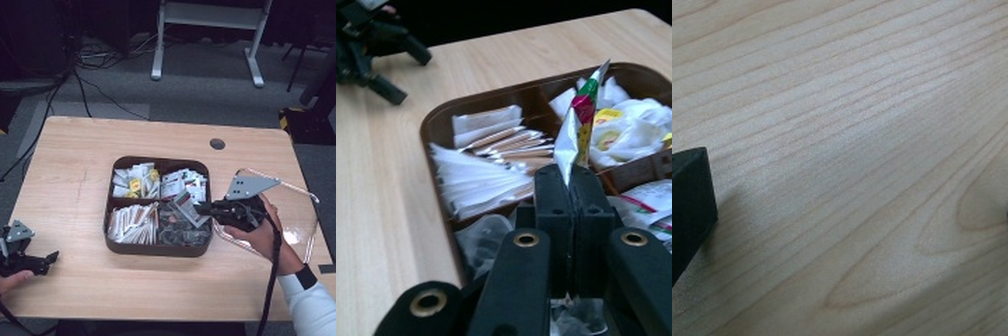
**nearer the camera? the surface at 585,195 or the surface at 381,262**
The surface at 585,195.

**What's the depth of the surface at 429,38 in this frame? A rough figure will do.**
24in.

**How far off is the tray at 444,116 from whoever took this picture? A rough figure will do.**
12in.

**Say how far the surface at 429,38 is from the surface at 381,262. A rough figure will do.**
18in.

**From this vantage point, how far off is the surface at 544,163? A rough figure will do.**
10in.

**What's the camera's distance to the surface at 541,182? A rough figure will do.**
4in.

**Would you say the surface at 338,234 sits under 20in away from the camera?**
Yep.

